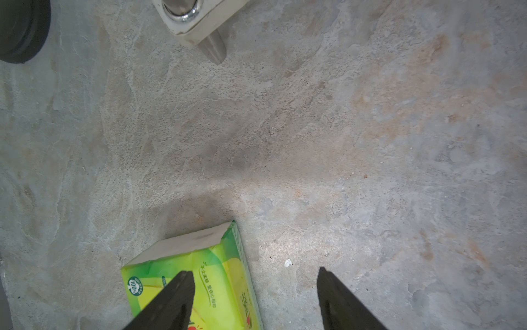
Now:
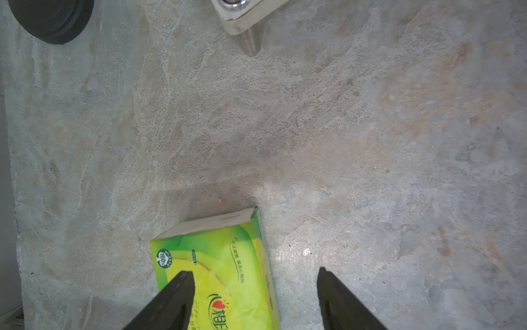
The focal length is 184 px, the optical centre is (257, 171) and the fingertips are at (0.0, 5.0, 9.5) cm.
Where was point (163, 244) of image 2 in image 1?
[133, 272]
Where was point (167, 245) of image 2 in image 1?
[137, 272]
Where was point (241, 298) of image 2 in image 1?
[214, 323]
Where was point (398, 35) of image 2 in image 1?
[370, 32]
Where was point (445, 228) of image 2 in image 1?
[427, 232]
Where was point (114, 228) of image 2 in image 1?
[95, 249]
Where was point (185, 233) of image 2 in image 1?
[155, 259]
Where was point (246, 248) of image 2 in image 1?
[217, 272]
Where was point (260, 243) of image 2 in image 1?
[235, 262]
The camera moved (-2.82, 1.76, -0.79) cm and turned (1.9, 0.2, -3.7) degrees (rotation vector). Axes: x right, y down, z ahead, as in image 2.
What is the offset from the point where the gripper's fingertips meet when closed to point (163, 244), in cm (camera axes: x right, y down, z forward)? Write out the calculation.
In image 1: (133, 272)
Lens distortion: small
Without the rotation = (133, 272) rotated by (-1.9, -0.2, 3.7) degrees = (123, 272)
Shift in x = 123 - 163 = -40 px
Pixels from centre = 123 - 257 = -134 px
Depth = (focal length * move right - pixels from centre * move ahead) / shift = (184 * (-2.82) - (-134) * (-0.79)) / (-40) = (-518.88 - 105.86) / (-40) = -624.74 / (-40) = 15.6 cm
Right of the camera: about -7.9 cm
Down from the camera: about 5.8 cm
From the fingertips = (right, down, depth) - fingertips = (-7.9, 5.8, 15.6) - (0.0, 5.0, 9.5) = (-7.9, 0.8, 6.1) cm
Would the fingertips close on that exact spot? no
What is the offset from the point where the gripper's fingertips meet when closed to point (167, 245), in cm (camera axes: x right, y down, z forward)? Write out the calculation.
In image 1: (137, 272)
Lens distortion: small
Without the rotation = (137, 272) rotated by (-1.9, -0.2, 3.7) degrees = (127, 272)
Shift in x = 127 - 167 = -40 px
Pixels from centre = 127 - 257 = -130 px
Depth = (focal length * move right - pixels from centre * move ahead) / shift = (184 * (-2.82) - (-130) * (-0.79)) / (-40) = (-518.88 - 102.7) / (-40) = -621.58 / (-40) = 15.5 cm
Right of the camera: about -7.5 cm
Down from the camera: about 5.8 cm
From the fingertips = (right, down, depth) - fingertips = (-7.5, 5.8, 15.5) - (0.0, 5.0, 9.5) = (-7.5, 0.8, 6.0) cm
Would the fingertips close on that exact spot? no
